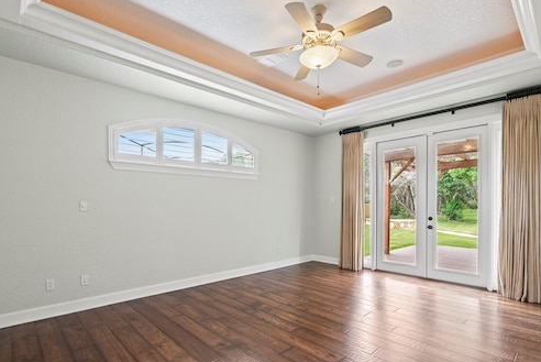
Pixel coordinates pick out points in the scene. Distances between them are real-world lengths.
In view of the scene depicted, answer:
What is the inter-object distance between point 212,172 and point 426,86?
11.2ft

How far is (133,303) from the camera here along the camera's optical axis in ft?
11.2

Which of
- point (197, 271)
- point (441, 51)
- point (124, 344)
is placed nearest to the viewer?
point (124, 344)

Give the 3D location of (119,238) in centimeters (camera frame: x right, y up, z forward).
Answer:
(-201, -77, 354)

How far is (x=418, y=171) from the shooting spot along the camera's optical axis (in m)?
5.13

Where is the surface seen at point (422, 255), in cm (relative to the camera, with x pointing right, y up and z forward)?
(263, -133, 498)

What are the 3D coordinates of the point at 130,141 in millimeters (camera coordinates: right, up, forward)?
(-1935, 528, 3752)

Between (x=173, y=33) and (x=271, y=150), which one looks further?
(x=271, y=150)

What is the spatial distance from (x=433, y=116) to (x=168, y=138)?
4370 mm

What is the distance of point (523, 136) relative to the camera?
13.2 feet

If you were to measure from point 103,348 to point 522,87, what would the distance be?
5826mm

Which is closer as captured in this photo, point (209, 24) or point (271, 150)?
point (209, 24)

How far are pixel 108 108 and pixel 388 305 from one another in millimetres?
4397

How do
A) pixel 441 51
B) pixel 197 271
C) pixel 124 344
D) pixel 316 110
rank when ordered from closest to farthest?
pixel 124 344
pixel 441 51
pixel 197 271
pixel 316 110

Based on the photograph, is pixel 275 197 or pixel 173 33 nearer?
pixel 173 33

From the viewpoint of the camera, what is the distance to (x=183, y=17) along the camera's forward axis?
2879mm

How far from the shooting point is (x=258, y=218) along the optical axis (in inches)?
209

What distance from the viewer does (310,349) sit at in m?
2.41

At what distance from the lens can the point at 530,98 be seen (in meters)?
4.03

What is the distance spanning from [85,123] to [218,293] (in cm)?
284

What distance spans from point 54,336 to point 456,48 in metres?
5.40

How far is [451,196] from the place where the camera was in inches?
188

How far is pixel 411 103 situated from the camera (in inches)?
179
